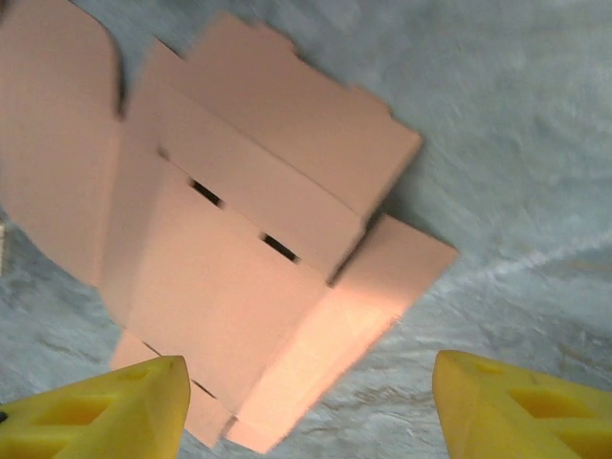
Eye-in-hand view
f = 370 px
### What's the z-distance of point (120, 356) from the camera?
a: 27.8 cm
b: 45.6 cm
a

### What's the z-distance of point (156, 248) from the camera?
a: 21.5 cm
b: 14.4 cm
a

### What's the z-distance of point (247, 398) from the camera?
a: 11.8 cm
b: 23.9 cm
b

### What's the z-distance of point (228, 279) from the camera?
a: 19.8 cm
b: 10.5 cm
a

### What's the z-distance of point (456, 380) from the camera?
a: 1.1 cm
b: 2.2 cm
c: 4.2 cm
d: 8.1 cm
d

